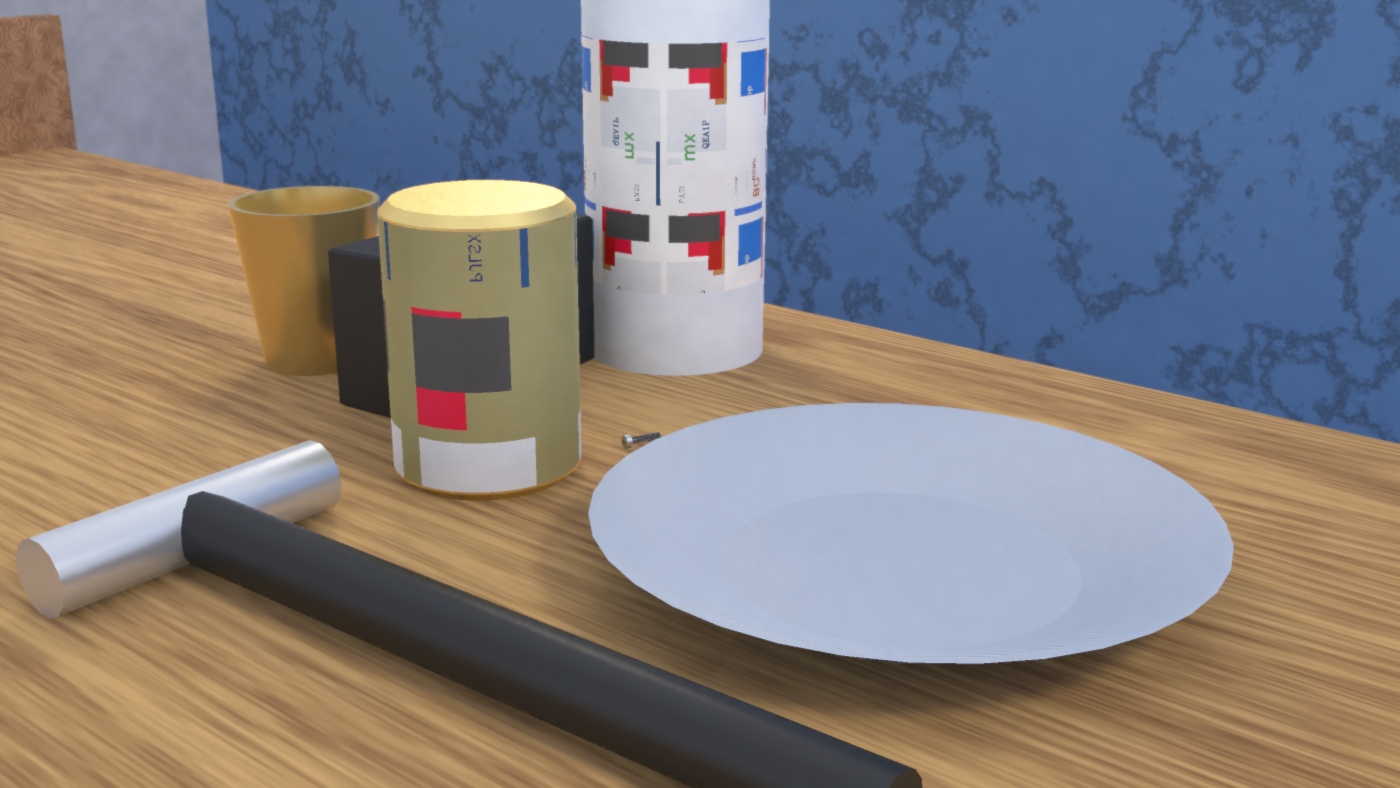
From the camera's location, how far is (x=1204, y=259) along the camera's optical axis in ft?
2.726

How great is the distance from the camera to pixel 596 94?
0.680 meters

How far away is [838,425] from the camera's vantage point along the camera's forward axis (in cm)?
58.6

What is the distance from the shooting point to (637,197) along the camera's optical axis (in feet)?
2.233

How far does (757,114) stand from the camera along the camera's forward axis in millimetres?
688

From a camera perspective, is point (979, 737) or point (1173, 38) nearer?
point (979, 737)

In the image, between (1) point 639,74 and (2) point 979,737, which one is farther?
(1) point 639,74

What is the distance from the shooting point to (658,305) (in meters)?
0.695

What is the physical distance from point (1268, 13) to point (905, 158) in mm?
240

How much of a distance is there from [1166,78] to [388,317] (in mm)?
482

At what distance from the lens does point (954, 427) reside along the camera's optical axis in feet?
1.912

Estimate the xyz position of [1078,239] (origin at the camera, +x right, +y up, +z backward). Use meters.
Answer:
(0.225, 0.092, -0.877)

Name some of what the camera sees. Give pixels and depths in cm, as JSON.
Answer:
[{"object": "bolt", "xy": [638, 439], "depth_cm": 61.5}, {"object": "cup", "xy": [297, 267], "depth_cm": 67.7}]

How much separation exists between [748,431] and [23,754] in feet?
0.922

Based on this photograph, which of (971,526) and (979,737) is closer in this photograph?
(979,737)

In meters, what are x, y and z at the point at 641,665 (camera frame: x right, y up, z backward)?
(-0.016, -0.072, -0.393)

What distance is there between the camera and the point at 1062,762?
396 millimetres

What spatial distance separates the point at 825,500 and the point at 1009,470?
72 mm
